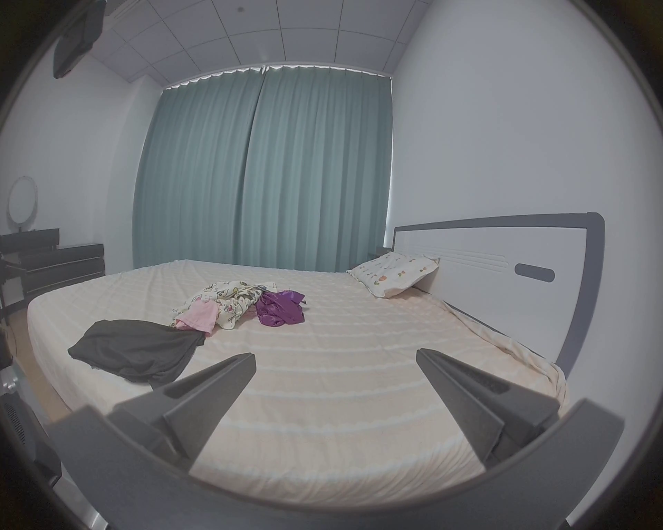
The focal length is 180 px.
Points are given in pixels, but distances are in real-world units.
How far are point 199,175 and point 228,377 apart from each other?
7.755 ft

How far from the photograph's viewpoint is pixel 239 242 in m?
1.775

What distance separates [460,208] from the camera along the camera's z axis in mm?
774

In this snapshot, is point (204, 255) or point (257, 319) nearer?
point (257, 319)

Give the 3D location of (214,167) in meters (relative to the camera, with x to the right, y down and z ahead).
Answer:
(-1.296, -1.082, 1.615)

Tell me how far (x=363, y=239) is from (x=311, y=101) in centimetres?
172.1

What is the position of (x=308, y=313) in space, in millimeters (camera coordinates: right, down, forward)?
(-90, 188, 683)

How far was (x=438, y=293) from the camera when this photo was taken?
89.1 centimetres

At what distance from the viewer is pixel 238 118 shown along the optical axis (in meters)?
1.545

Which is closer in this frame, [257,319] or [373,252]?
[257,319]

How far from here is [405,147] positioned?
1.425 m

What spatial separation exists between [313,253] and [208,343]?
4.905ft

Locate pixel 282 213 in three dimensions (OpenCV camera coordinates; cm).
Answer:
(-49.9, -53.6, 176.8)

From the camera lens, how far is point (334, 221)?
1828mm

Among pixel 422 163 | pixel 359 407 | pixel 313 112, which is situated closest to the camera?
pixel 359 407

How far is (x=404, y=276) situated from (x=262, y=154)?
1.823 meters

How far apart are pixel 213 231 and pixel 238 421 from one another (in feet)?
6.451

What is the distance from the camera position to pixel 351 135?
1.696 metres

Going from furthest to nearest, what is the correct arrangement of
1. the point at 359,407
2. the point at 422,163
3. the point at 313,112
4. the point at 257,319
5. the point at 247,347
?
the point at 313,112 > the point at 422,163 > the point at 257,319 > the point at 247,347 > the point at 359,407

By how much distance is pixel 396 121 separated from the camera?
5.122 feet

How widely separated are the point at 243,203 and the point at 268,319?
5.211 feet

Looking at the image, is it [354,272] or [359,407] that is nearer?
[359,407]

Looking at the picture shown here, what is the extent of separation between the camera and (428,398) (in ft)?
0.937
